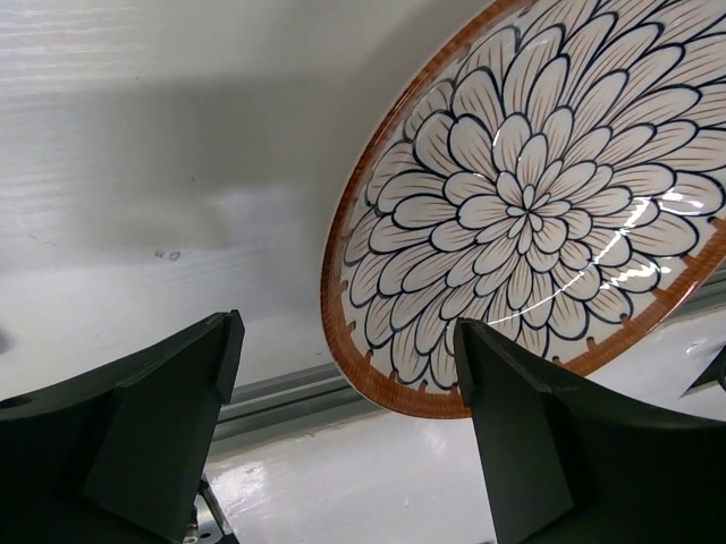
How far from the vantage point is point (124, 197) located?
144mm

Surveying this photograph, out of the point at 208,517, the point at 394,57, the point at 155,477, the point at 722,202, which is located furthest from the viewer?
the point at 208,517

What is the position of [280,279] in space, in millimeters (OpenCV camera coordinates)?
(-34, 1, 185)

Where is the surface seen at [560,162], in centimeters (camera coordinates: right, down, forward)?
(8.3, -4.7, 18.5)

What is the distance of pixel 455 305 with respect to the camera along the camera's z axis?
218 mm

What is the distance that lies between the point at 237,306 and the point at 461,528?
379 mm

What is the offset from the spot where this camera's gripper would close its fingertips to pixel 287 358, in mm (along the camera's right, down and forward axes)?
(-31, 23, 67)

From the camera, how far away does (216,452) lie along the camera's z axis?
23.5cm

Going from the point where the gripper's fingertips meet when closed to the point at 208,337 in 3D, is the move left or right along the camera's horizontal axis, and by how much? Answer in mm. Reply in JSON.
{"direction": "left", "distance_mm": 38}

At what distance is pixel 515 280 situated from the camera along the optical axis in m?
0.223

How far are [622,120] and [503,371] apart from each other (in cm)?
13.8

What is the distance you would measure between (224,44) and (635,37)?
14.0 cm

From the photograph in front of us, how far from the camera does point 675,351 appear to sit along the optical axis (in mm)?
344

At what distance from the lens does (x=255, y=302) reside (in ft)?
0.616

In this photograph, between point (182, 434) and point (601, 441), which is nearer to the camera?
point (601, 441)

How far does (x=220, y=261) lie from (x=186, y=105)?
59 millimetres

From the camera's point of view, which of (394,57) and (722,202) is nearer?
(394,57)

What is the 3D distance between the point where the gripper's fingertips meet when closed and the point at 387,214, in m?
0.046

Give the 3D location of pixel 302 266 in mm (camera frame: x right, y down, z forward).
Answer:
(-25, -4, 184)

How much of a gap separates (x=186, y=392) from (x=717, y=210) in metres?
0.239

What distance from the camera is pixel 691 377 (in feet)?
1.283

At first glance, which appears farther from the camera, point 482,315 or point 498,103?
point 482,315

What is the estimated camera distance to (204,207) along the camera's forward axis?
0.155 meters

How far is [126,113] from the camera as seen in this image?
129mm

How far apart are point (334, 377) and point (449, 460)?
150 millimetres

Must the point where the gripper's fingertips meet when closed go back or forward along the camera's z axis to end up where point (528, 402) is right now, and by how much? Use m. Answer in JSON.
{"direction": "back", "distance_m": 0.060}

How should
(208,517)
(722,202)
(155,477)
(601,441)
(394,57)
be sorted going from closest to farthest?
(601,441), (155,477), (394,57), (722,202), (208,517)
